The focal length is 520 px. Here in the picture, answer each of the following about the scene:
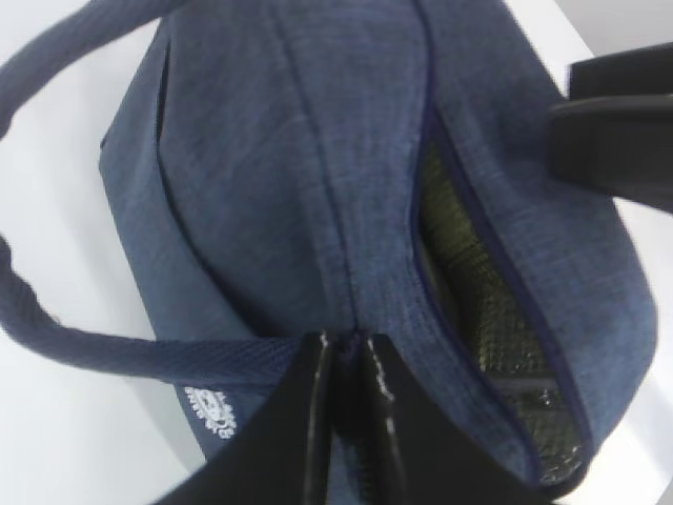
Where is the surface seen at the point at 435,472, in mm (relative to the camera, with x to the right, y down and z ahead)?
(13, 31, 68)

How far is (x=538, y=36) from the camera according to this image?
21.18 inches

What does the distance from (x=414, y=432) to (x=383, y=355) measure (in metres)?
0.024

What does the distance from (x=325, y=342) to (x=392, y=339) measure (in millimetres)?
17

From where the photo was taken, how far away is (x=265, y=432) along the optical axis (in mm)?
78

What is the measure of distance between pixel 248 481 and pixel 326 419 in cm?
2.6

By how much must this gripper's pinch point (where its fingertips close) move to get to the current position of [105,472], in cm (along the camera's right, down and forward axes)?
(-9.9, 6.8, 9.9)

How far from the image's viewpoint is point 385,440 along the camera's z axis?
76 millimetres

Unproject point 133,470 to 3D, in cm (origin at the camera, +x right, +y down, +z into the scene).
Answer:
(-8.7, 10.1, 22.4)

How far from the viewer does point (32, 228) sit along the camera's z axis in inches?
9.26

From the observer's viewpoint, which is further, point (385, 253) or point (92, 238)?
point (92, 238)

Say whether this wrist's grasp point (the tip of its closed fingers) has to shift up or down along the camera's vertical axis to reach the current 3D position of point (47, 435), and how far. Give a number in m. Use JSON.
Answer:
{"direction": "down", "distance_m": 0.051}

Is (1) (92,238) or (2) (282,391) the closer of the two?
(2) (282,391)

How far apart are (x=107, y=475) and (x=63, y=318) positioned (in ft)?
0.226

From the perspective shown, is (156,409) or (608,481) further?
(608,481)

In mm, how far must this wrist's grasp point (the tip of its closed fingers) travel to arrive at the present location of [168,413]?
149

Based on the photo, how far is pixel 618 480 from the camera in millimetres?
354

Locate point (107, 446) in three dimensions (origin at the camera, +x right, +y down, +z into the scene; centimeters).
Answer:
(-9.8, 9.0, 22.3)

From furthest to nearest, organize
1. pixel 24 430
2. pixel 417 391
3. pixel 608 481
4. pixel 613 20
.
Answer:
1. pixel 613 20
2. pixel 608 481
3. pixel 24 430
4. pixel 417 391

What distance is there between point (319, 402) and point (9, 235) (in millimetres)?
203

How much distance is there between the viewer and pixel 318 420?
3.28 inches

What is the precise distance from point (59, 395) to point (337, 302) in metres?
0.170

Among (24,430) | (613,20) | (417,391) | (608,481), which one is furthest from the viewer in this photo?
(613,20)

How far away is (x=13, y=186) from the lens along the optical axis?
0.783ft

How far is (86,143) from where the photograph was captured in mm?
262

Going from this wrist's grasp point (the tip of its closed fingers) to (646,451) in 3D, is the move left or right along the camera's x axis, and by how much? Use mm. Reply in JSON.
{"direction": "right", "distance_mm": 221}

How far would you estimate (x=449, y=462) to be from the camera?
7.0cm
